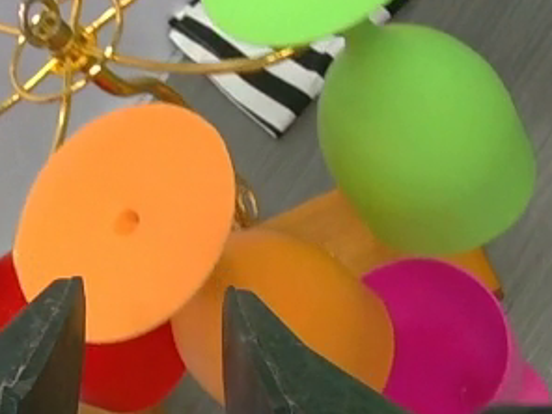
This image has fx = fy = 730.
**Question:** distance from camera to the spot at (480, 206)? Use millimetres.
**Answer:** 314

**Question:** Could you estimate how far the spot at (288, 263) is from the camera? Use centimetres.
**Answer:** 28

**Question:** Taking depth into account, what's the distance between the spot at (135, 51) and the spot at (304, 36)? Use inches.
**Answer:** 21

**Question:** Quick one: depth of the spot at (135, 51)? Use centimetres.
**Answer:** 72

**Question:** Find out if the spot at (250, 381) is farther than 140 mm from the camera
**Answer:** No

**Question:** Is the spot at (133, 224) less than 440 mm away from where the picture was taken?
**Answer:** Yes

